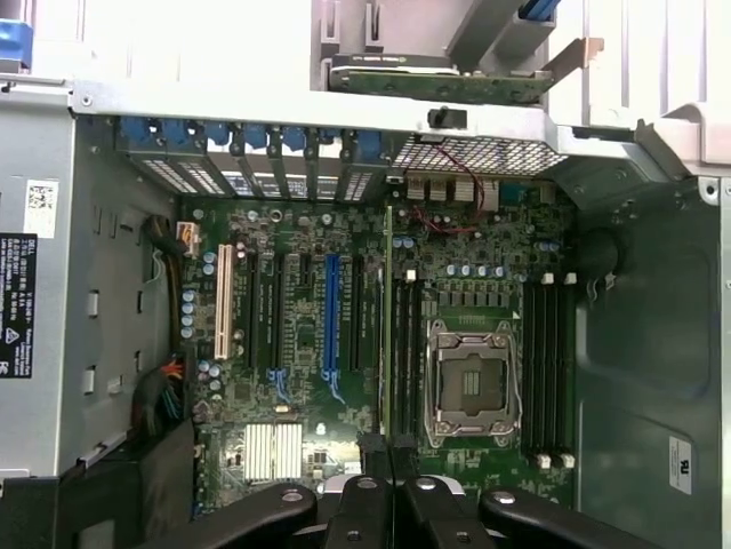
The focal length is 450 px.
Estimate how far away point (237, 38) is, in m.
0.375
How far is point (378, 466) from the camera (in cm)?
11.7
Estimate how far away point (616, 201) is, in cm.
30.2
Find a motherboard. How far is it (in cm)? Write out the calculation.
Pixel: (338, 323)
Edge pixels: (188, 347), (566, 340)
Size in pixels = sqrt((566 - 188)^2 + (347 - 340)^2) = 378 px
True size ≈ 30.8 cm
Distance = focal length * true size / size in pixels = 450 * 30.8 / 378 = 36.7 cm
